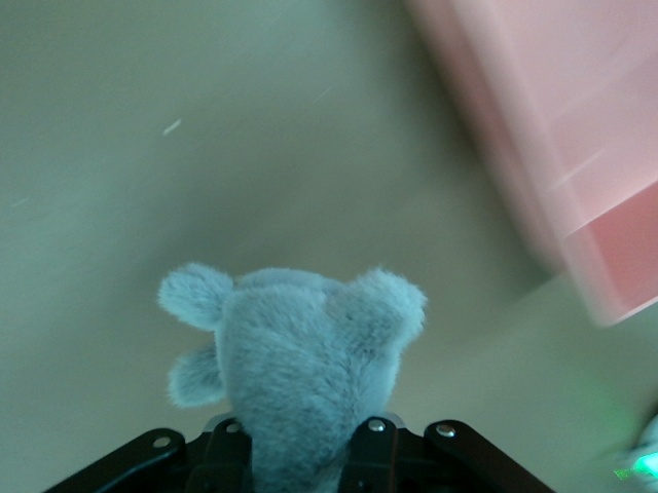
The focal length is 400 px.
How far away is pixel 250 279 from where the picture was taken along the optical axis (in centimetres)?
15.0

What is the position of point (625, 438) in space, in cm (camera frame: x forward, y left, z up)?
(50.4, -37.6, -24.3)

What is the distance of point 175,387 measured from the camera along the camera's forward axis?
0.150 metres

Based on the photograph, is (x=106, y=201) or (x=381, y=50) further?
(x=106, y=201)

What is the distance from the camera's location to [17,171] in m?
0.286

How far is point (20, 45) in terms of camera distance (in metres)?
0.255

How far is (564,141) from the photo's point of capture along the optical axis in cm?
32.7

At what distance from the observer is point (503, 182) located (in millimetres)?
334

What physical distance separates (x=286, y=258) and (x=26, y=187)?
201 millimetres

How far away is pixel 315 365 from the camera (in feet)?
0.374

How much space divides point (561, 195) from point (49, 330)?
0.465 m

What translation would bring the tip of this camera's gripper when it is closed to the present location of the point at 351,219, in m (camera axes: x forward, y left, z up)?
(0.169, -0.027, 0.084)

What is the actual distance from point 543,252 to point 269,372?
0.334 m

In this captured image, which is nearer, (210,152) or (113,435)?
(210,152)

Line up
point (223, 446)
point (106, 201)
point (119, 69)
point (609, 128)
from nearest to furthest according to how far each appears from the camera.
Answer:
point (223, 446) → point (119, 69) → point (106, 201) → point (609, 128)

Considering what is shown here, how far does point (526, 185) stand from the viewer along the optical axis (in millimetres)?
339

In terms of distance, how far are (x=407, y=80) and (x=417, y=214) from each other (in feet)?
0.349

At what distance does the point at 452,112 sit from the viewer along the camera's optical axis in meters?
0.304

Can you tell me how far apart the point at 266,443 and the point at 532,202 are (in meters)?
0.320

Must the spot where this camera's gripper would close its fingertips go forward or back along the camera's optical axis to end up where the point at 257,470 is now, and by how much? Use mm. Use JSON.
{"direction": "back", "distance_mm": 54}

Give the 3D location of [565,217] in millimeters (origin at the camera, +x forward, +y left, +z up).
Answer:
(360, -214, 28)

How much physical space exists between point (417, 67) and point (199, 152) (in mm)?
172

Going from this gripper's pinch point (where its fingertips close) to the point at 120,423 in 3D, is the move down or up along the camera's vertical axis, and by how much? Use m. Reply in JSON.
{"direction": "down", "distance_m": 0.118}

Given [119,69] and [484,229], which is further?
[484,229]

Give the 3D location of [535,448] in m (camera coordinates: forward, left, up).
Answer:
(0.492, -0.255, -0.250)

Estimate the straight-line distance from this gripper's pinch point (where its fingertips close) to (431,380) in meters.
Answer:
0.294

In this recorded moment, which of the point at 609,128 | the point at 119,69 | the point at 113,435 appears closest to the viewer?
the point at 119,69
